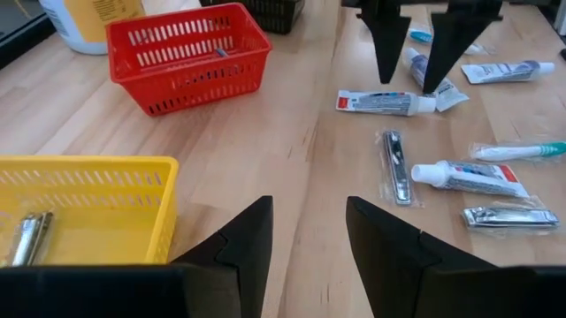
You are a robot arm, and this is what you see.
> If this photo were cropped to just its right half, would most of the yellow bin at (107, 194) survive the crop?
no
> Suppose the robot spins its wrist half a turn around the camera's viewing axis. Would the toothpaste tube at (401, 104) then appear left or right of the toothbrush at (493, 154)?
right
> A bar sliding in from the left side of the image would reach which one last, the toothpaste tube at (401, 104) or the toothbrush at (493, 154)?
the toothbrush
